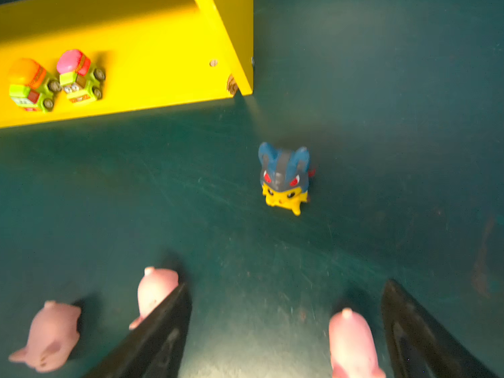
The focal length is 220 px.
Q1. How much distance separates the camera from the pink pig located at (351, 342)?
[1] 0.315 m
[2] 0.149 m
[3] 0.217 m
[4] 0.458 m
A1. 2

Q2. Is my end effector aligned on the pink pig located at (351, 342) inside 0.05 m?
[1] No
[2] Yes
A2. 1

